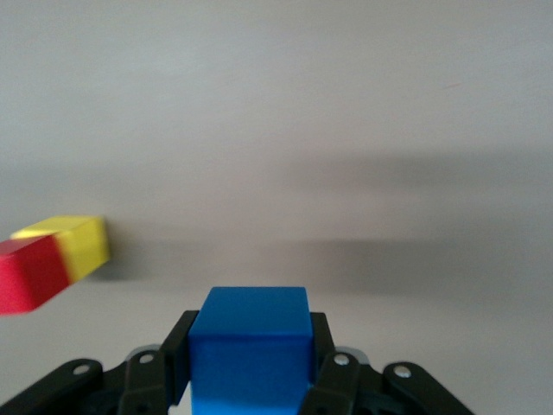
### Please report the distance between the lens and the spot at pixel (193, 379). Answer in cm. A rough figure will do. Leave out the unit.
13

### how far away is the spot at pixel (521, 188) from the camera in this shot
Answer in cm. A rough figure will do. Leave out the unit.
28

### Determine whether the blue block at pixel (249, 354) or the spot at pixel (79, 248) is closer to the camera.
blue block at pixel (249, 354)

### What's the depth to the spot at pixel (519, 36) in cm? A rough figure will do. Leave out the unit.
25

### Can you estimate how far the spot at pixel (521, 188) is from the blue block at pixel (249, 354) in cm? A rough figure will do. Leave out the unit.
28

